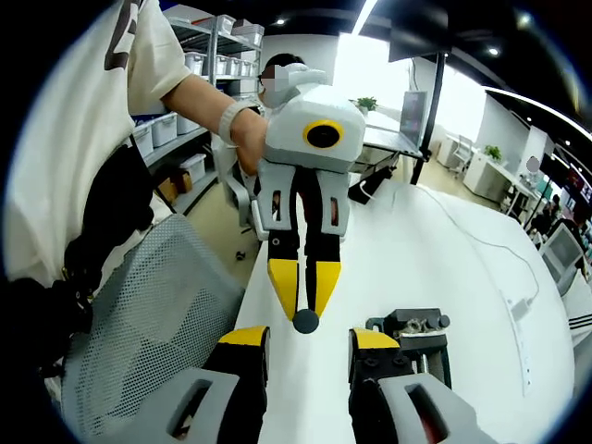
Compute the depth of the spot at column 285, row 89 in camera coordinates.
A: 2.2 inches
B: 4.4 inches
B
Is the spot at column 251, row 251 or is the spot at column 287, row 335 the farther one from the camera?
A: the spot at column 287, row 335
B: the spot at column 251, row 251
B
What distance is the spot at column 215, row 338 from the camera at?
A: 18.2 inches
B: 9.2 inches
C: 36.2 inches
B
